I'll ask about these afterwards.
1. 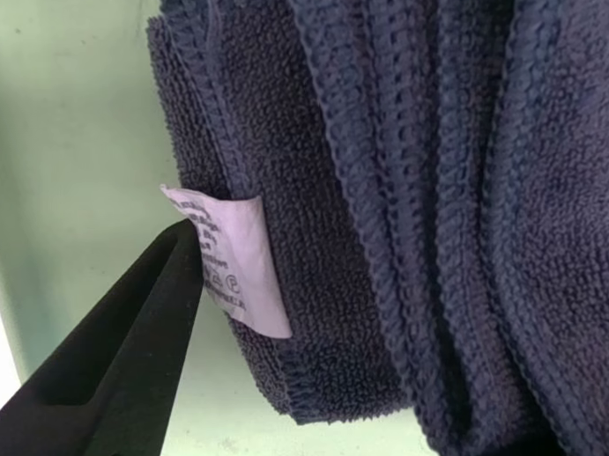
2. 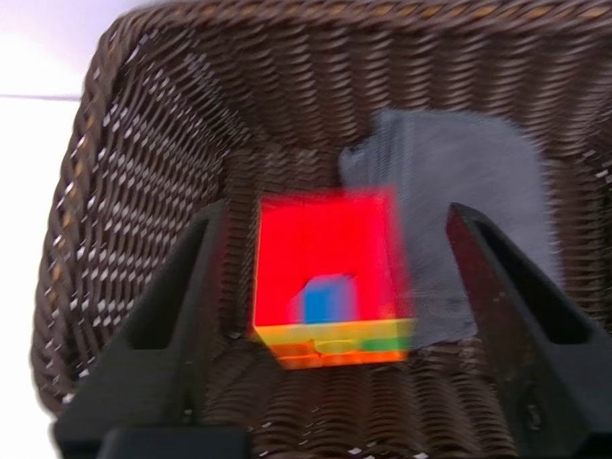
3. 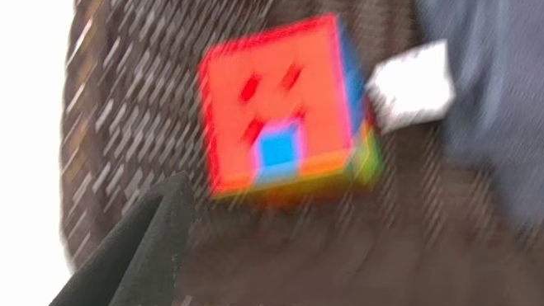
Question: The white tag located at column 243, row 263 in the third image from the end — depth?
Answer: 100 millimetres.

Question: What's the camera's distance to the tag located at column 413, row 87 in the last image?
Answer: 228 millimetres.

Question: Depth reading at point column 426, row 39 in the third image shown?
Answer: 245 millimetres.

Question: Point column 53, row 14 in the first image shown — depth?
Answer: 127 millimetres.

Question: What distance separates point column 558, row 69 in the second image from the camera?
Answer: 196 millimetres.

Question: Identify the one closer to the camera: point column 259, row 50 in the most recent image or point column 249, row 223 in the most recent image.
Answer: Point column 259, row 50 in the most recent image.

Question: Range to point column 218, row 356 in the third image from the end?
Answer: 142 millimetres.

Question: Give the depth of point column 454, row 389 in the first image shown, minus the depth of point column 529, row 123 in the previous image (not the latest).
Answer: -158 millimetres.

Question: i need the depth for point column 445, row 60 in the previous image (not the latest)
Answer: 201 millimetres.

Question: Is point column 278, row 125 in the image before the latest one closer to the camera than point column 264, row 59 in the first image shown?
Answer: No.

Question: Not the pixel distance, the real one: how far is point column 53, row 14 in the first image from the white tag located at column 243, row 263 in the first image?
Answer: 71 millimetres.

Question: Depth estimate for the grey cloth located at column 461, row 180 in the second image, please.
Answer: 221 millimetres.

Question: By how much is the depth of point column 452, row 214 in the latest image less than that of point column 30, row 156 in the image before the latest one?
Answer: 103 millimetres.

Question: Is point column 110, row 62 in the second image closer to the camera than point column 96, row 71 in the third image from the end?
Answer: No.

